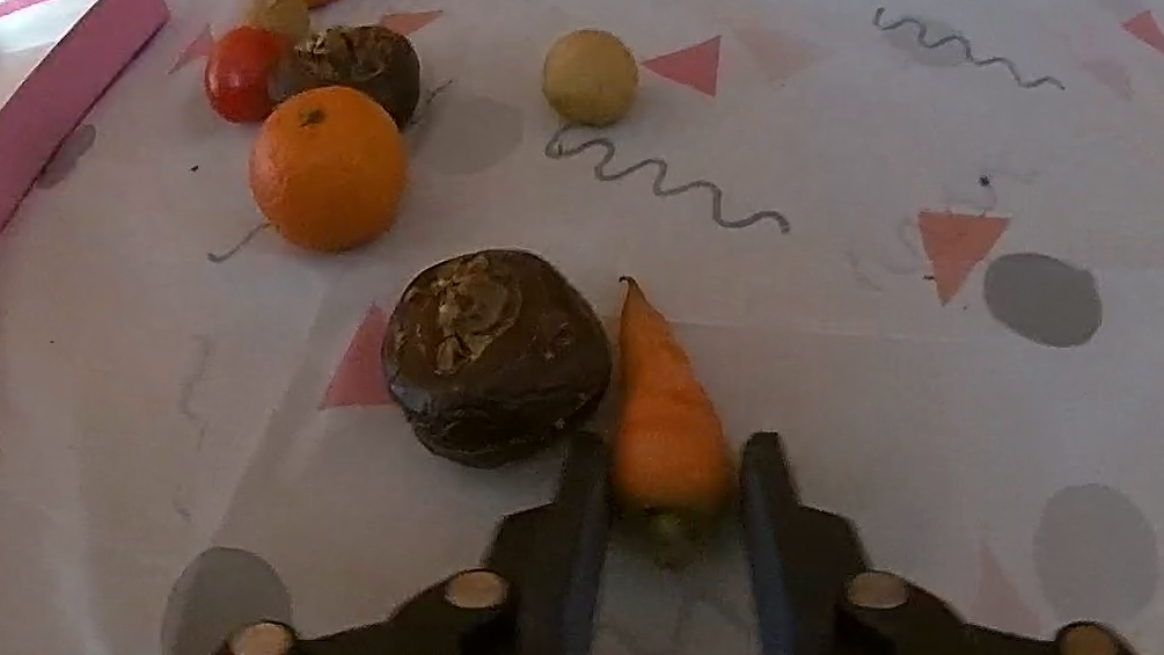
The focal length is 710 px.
1. Seen from the camera, is the motion right or left when the hand shifts sideways from where the dark brown fruit at (492, 356) is to where the carrot at (673, 477) is?
right
2. A box must be placed so both the dark brown fruit at (492, 356) and the carrot at (673, 477) are to its right in the image. Which one should it sit just beside, the dark brown fruit at (492, 356) or the carrot at (673, 477)?
the dark brown fruit
3. Rejecting the object shown higher in the frame, which of the carrot at (673, 477) or the dark brown fruit at (492, 356) would be chosen?
the carrot
